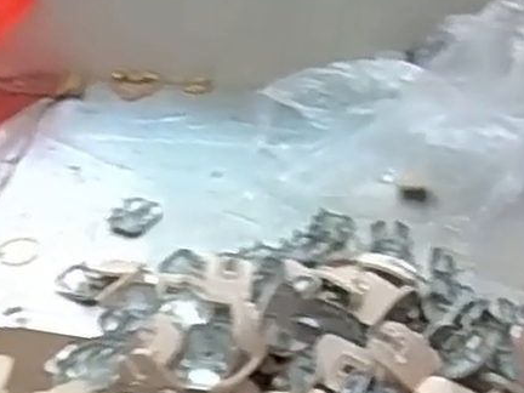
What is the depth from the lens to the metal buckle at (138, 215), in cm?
70.6
